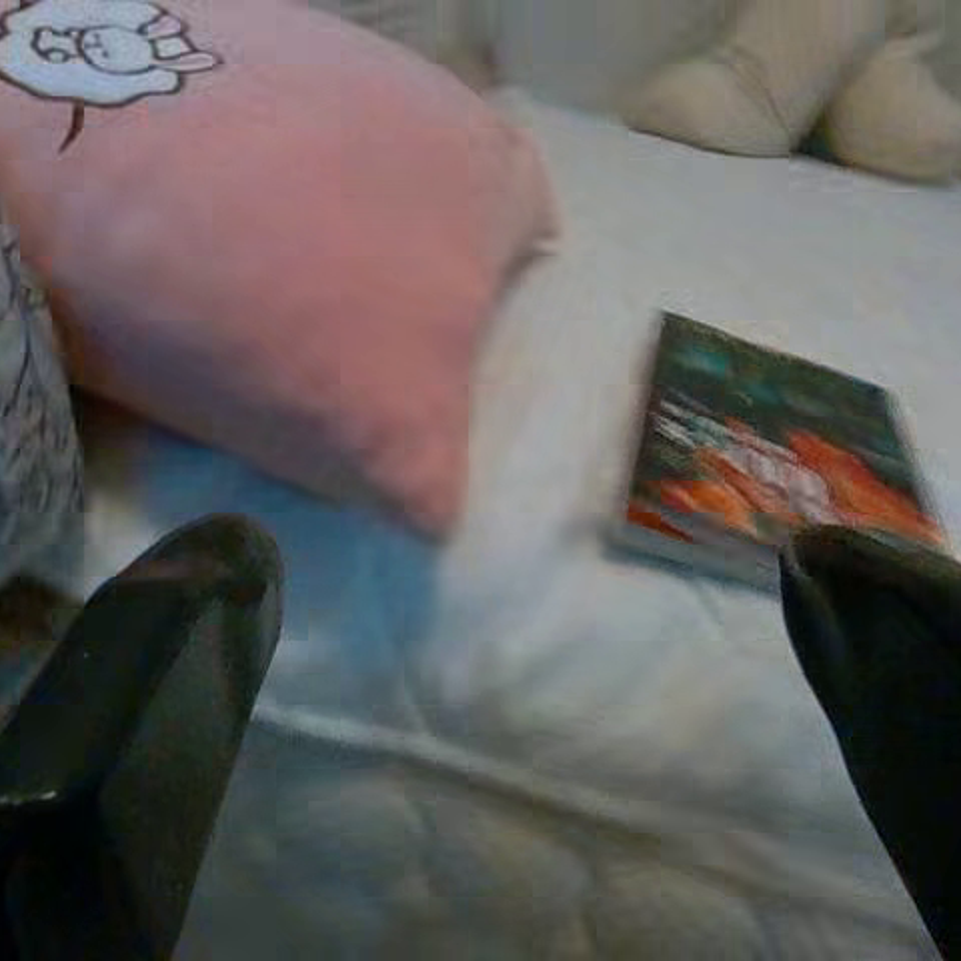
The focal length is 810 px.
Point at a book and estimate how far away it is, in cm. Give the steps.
Location: (771, 451)
Opposite edges: (641, 431), (927, 506)
Size in pixels = sqrt((927 - 641)^2 + (506 - 431)^2) = 296 px
Actual size ≈ 14.2 cm
Depth = focal length * actual size / size in pixels = 810 * 14.2 / 296 = 38.9 cm
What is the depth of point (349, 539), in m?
0.314
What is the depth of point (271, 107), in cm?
28.5
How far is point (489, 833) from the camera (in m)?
0.317
